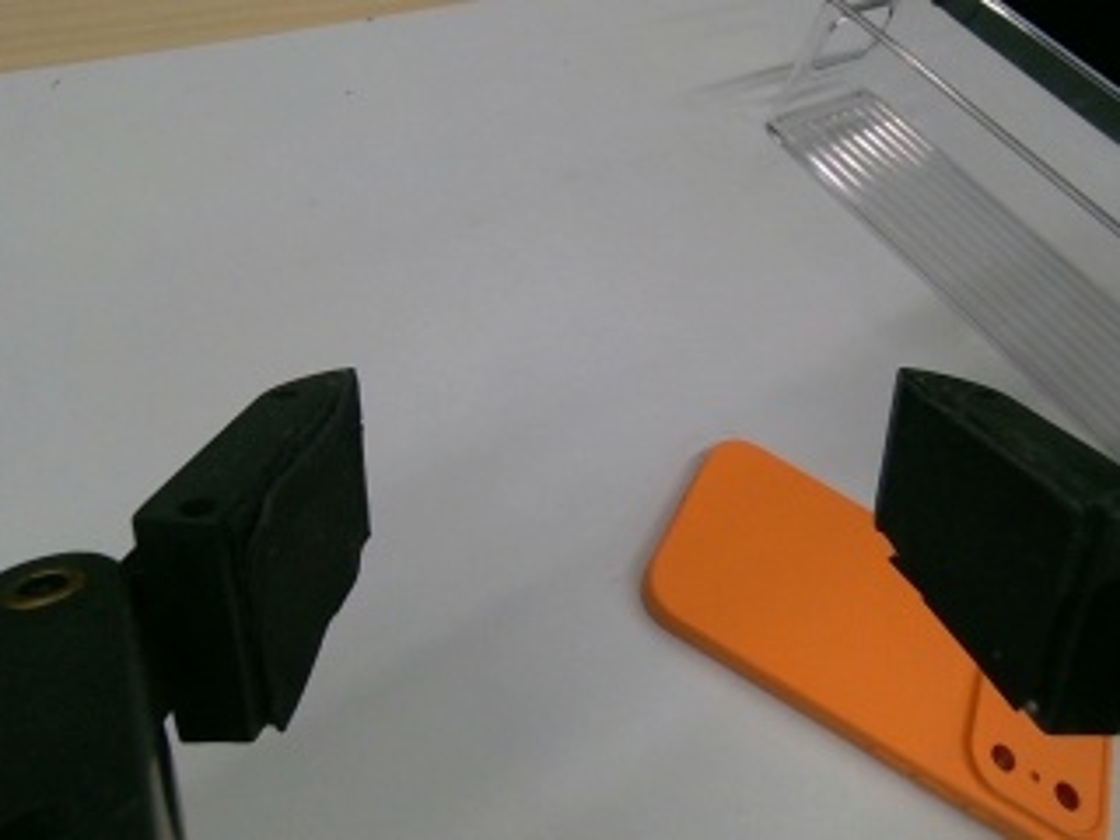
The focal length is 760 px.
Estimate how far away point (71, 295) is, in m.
0.254
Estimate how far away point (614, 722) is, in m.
0.217
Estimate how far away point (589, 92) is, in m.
0.386
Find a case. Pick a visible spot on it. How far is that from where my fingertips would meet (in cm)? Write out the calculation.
Where the fingertips would meet: pixel (646, 463), depth ≈ 11.2 cm
Case: pixel (869, 638), depth ≈ 23.8 cm
Ahead = object depth − fingertip depth = 23.8 − 11.2 = 12.6 cm
Right of the fingertips ≈ 8.3 cm
Down from the fingertips ≈ 6.3 cm
Straight-line distance = √(ahead² + right² + down²) = √(12.6² + 8.3² + 6.3²) = 16.4 cm
